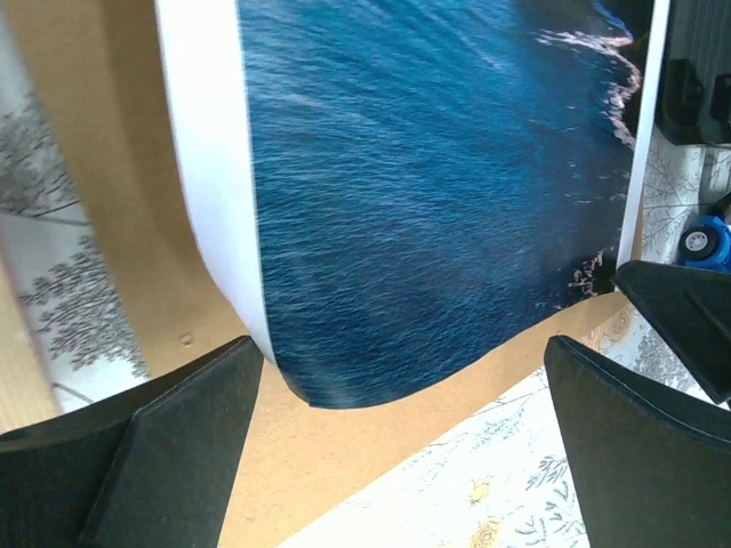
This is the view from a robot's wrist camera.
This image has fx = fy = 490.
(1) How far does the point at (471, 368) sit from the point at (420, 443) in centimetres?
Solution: 4.6 centimeters
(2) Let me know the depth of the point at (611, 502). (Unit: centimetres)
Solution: 9.6 centimeters
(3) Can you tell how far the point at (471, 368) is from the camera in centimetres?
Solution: 25.2 centimeters
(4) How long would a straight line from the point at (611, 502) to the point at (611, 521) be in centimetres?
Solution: 0.4 centimeters
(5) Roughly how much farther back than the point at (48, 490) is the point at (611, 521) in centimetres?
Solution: 3.2 centimeters
